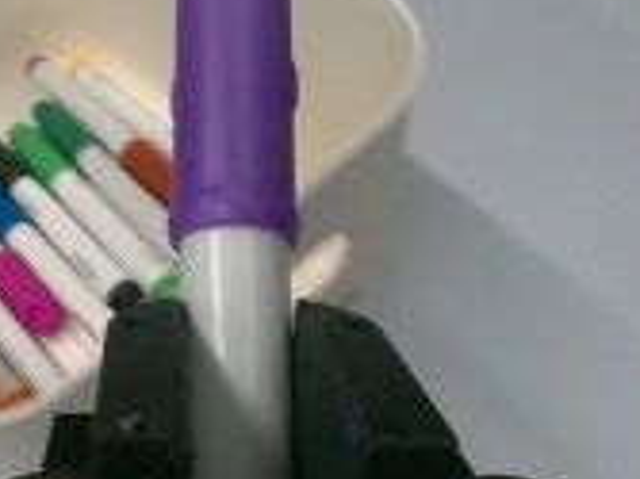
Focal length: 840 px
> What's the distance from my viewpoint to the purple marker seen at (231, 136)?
Around 10.8 cm.
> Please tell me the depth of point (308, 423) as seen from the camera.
Its depth is about 9.2 cm.
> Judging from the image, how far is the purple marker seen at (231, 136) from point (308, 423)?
I get 3.9 cm.
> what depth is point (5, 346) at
33.3 cm from the camera.
